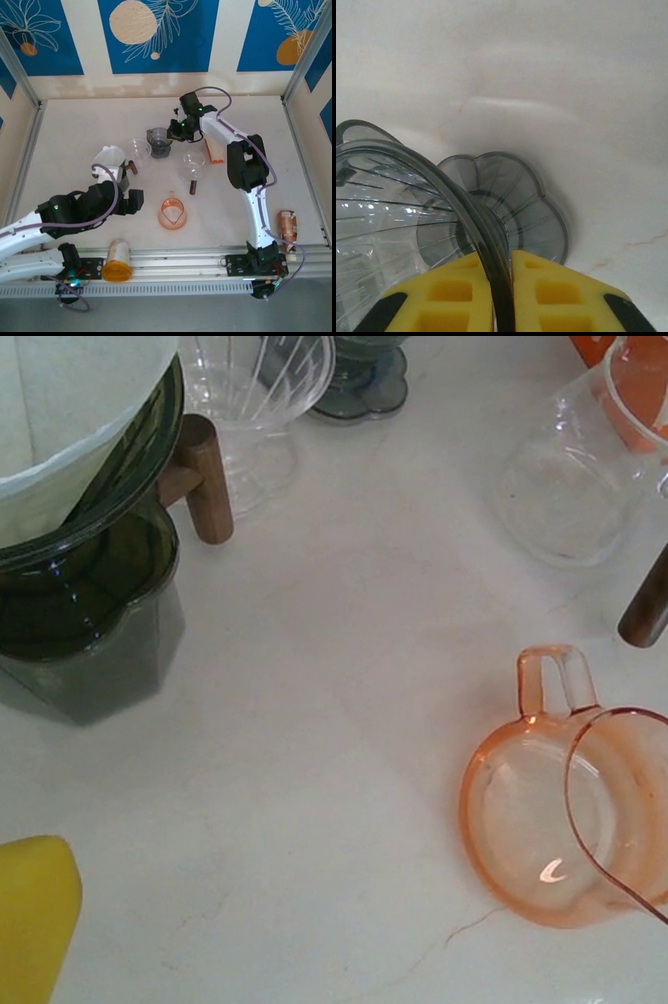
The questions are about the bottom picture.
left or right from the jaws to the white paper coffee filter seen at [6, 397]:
left
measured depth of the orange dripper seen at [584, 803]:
330 mm
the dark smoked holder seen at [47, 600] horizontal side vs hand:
left
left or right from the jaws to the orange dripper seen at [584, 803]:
right
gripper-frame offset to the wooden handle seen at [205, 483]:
left by 76 mm, then up by 17 mm, then forward by 200 mm
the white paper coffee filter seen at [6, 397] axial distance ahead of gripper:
116 mm
